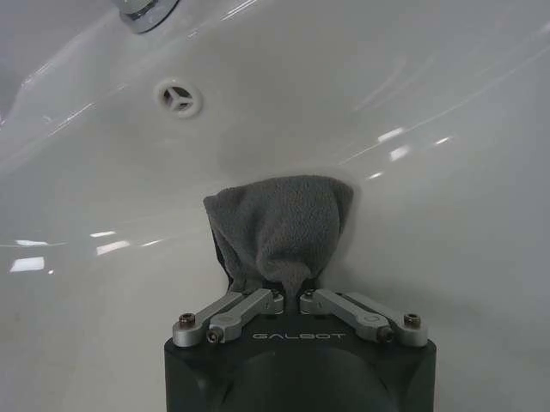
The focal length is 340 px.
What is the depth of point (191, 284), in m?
0.27
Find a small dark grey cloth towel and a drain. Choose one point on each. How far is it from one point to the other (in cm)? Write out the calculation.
Small dark grey cloth towel: at (295, 239), depth ≈ 17.9 cm
Drain: at (178, 98), depth ≈ 20.9 cm
Offset in the image plane ≈ 11.1 cm
Depth offset = 20.9 - 17.9 = 3.0 cm
Total distance = sqrt(offset in the image plane^2 + depth offset^2) = sqrt(11.1^2 + 3.0^2) = 11.5 cm
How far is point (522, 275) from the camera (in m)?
0.16
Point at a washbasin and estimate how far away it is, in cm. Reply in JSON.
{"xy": [417, 102], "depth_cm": 18.6}
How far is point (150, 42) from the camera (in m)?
0.20
